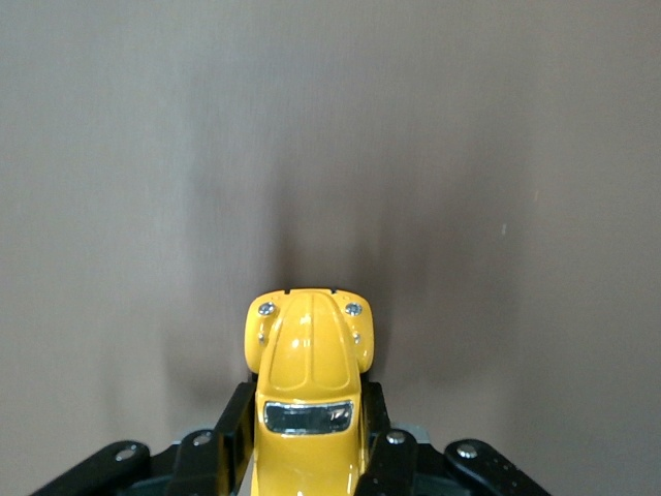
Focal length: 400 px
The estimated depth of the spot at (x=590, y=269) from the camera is 16.5 cm.
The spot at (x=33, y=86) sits 13.9 cm from the camera.
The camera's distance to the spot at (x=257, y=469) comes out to 13.1 cm.
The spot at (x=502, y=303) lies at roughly 16.4 cm from the camera.
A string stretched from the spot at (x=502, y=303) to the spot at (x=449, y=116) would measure 7.8 cm.
